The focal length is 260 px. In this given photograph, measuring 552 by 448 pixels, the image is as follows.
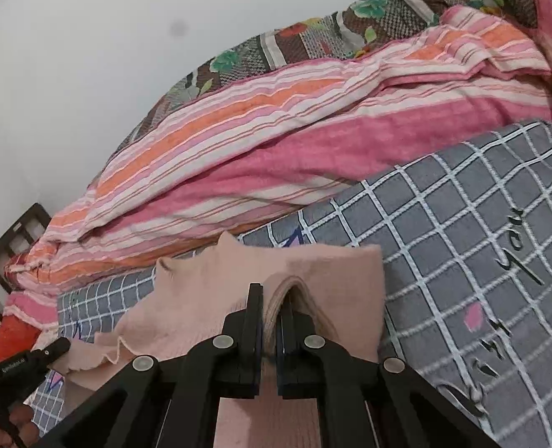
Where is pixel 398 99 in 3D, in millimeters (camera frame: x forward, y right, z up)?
(249, 143, 145)

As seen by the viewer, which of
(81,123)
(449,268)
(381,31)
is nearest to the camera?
(449,268)

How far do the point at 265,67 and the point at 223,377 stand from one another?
0.41m

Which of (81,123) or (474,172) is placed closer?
(474,172)

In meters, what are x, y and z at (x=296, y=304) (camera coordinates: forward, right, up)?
(0.116, 0.010, -0.038)

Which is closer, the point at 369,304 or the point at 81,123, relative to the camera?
the point at 369,304

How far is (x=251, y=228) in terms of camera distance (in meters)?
0.34

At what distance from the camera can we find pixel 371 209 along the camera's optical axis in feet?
0.84

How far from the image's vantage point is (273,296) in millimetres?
107

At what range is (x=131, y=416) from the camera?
4.4 cm

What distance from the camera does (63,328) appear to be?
1.372 ft

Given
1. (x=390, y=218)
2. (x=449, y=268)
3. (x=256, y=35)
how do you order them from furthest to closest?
(x=256, y=35)
(x=390, y=218)
(x=449, y=268)

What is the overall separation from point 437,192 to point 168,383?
0.26m

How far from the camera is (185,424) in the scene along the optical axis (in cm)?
4.5

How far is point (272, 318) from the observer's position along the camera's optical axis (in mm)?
100

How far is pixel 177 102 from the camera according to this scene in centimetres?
39.7

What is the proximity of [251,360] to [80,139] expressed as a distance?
0.88m

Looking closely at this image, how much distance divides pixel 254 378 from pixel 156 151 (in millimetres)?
365

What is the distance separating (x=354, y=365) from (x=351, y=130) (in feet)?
0.83

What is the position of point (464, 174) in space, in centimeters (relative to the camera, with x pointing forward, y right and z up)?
(20.6, 19.2, 5.1)

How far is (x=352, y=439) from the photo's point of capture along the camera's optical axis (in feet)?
0.14

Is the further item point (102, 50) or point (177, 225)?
point (102, 50)

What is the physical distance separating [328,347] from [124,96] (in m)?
0.70
